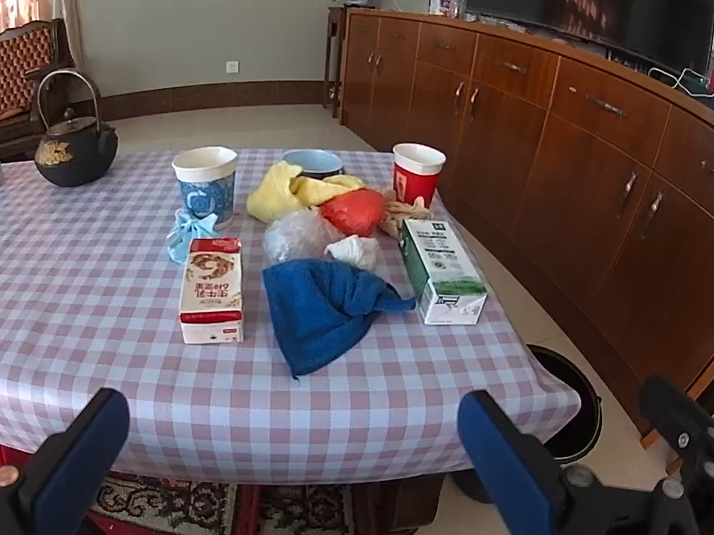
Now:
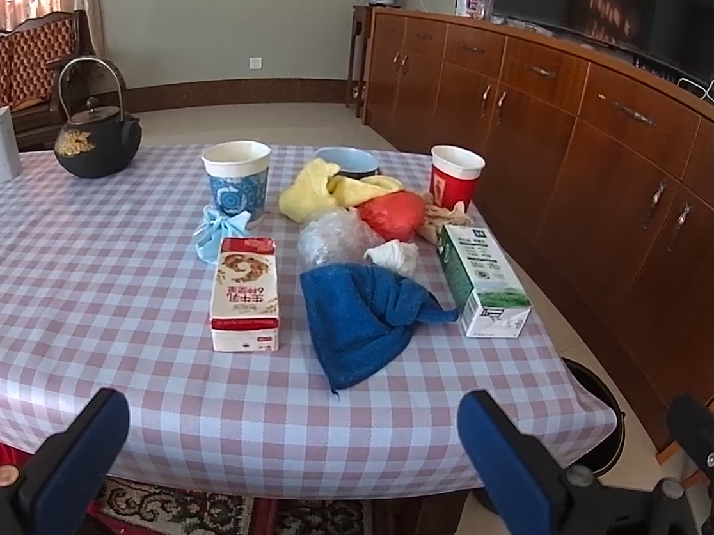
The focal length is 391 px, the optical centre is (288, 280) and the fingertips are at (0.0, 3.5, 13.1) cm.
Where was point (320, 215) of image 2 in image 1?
[283, 214]
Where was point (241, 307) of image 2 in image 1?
[207, 302]
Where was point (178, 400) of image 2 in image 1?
[152, 389]
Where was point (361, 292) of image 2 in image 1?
[319, 285]
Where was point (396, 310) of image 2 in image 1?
[354, 300]
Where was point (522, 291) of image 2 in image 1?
[479, 279]
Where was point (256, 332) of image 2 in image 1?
[222, 324]
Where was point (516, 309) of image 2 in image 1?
[472, 296]
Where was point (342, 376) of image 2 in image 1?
[302, 363]
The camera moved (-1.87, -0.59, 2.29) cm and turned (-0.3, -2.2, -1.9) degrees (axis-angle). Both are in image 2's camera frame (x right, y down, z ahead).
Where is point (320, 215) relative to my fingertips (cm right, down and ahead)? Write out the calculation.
In image 1: (283, 214)
Lens distortion: small
Without the rotation = (283, 214) rotated by (0.3, 2.2, 1.9) degrees = (300, 212)
Disparity in x = 300 - 320 = -20 px
Pixels from centre = 300 - 288 = 12 px
Depth = (focal length × move right - pixels from centre × move ahead) / disparity = (391 × (-1.87) - 12 × 2.29) / (-20) = (-731.17 - 27.48) / (-20) = -758.65 / (-20) = 37.9 cm
Right of the camera = (x - centre x) × depth / focal length = (320 - 288) × 37.9 / 391 = 3.1 cm
Down from the camera = (y - centre y) × depth / focal length = (215 - 280) × 37.9 / 391 = -6.3 cm
From the fingertips = (right, down, depth) - fingertips = (3.1, -6.3, 37.9) - (0.0, 3.5, 13.1) = (3.1, -9.8, 24.8) cm
Is that point where the fingertips would close? no
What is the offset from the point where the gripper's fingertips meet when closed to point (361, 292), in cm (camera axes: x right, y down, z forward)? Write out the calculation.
In image 1: (319, 285)
Lens distortion: small
Without the rotation = (319, 285) rotated by (0.3, 2.2, 1.9) degrees = (334, 284)
Disparity in x = 334 - 361 = -27 px
Pixels from centre = 334 - 288 = 46 px
Depth = (focal length × move right - pixels from centre × move ahead) / disparity = (391 × (-1.87) - 46 × 2.29) / (-27) = (-731.17 - 105.34) / (-27) = -836.51 / (-27) = 31.0 cm
Right of the camera = (x - centre x) × depth / focal length = (361 - 288) × 31.0 / 391 = 5.8 cm
Down from the camera = (y - centre y) × depth / focal length = (292 - 280) × 31.0 / 391 = 1.0 cm
From the fingertips = (right, down, depth) - fingertips = (5.8, 1.0, 31.0) - (0.0, 3.5, 13.1) = (5.8, -2.5, 17.9) cm
Is that point where the fingertips would close? no
